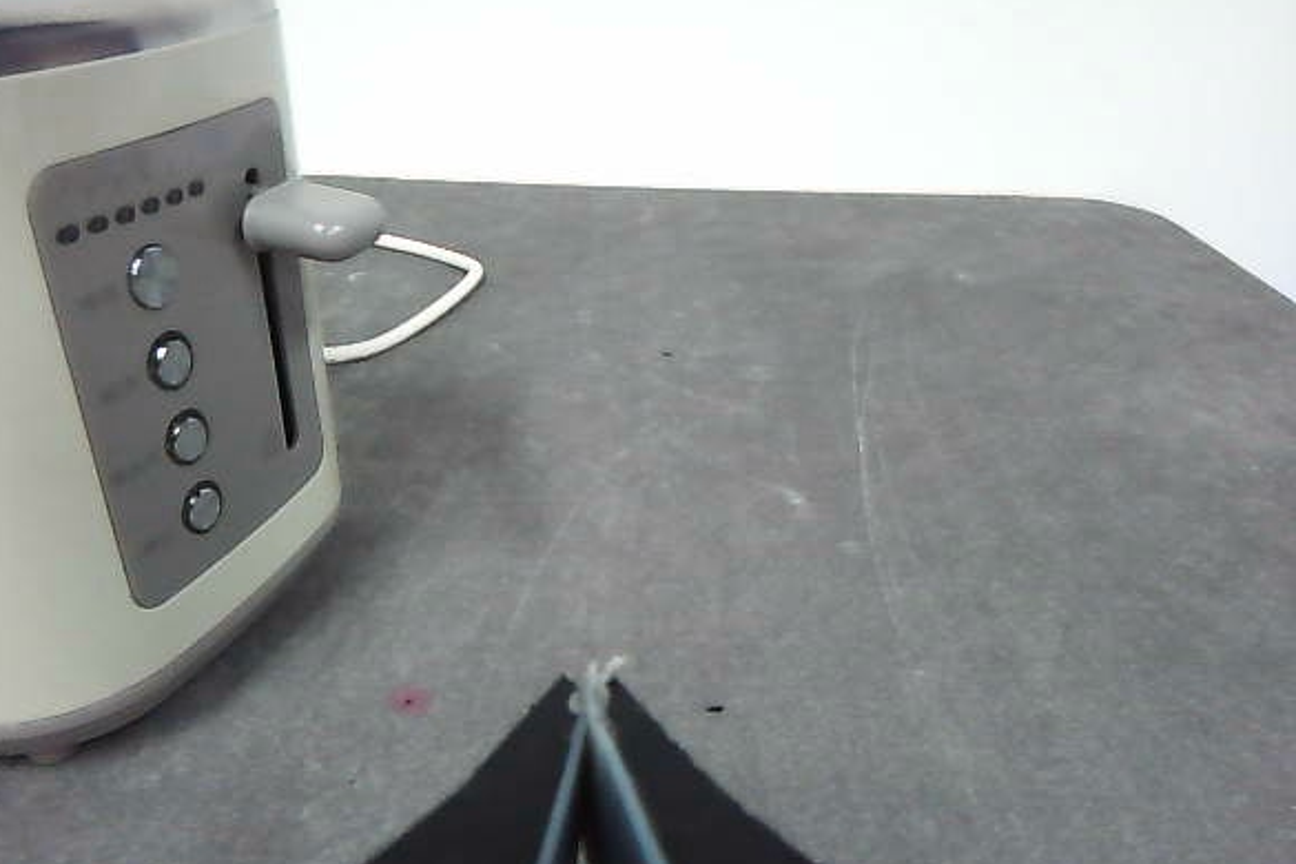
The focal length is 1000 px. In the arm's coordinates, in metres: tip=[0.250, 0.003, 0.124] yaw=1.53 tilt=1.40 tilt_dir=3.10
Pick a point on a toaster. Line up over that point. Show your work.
Toaster: pixel (111, 477)
Going straight down, the gripper lands: below the picture
Error right in the picture ≈ -0.110 m
Error up in the picture ≈ 0.096 m
Picture right, in the arm's axes = (cos(yaw), sin(yaw)) = (cos(1.53), sin(1.53)) = (0.041, 0.999)
Picture up, in the arm's axes = (-sin(yaw), cos(yaw)) = (-0.999, 0.041)
Move = error right × picture right + error up × picture up = -0.110 × (0.041, 0.999) + 0.096 × (-0.999, 0.041) = (-0.100, -0.106) m
New position = tip + move = (0.250, 0.003) + (-0.100, -0.106) = (0.150, -0.103) m
Distance to move = √((-0.100)² + (-0.106)²) = 0.146 m
Lined up already (within 0.02 m)? 0.146 ≥ 0.02, so no
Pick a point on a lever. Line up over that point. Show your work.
Lever: pixel (304, 218)
Going straight down, the gripper lands: below the picture
Error right in the picture ≈ -0.073 m
Error up in the picture ≈ 0.141 m
Picture right, in the arm's axes = (cos(yaw), sin(yaw)) = (cos(1.53), sin(1.53)) = (0.041, 0.999)
Picture up, in the arm's axes = (-sin(yaw), cos(yaw)) = (-0.999, 0.041)
Move = error right × picture right + error up × picture up = -0.073 × (0.041, 0.999) + 0.141 × (-0.999, 0.041) = (-0.144, -0.067) m
New position = tip + move = (0.250, 0.003) + (-0.144, -0.067) = (0.106, -0.064) m
Distance to move = √((-0.144)² + (-0.067)²) = 0.159 m
Lined up already (within 0.02 m)? 0.159 ≥ 0.02, so no
